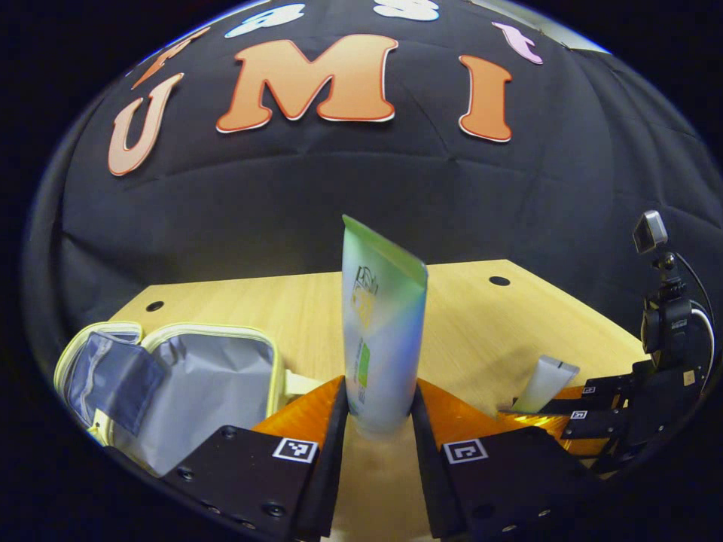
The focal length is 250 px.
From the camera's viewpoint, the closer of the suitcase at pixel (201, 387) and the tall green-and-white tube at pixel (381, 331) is the tall green-and-white tube.
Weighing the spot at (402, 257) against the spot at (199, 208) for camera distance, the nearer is the spot at (402, 257).
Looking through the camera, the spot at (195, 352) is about 27 centimetres away.
